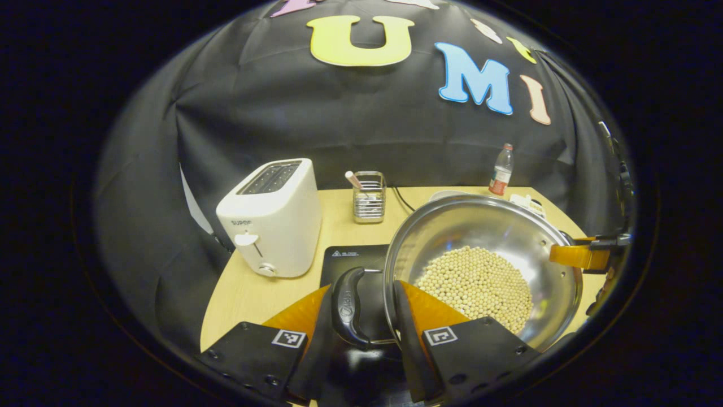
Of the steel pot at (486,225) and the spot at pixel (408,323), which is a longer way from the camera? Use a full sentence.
Between the steel pot at (486,225) and the spot at pixel (408,323), the one lying at greater depth is the steel pot at (486,225).

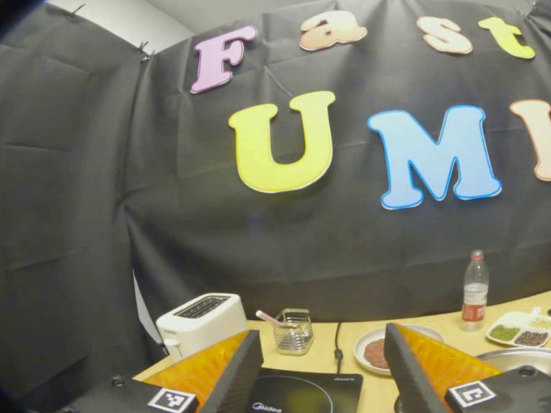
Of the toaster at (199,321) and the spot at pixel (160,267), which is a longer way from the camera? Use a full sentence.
Between the toaster at (199,321) and the spot at pixel (160,267), the one lying at greater depth is the spot at pixel (160,267).

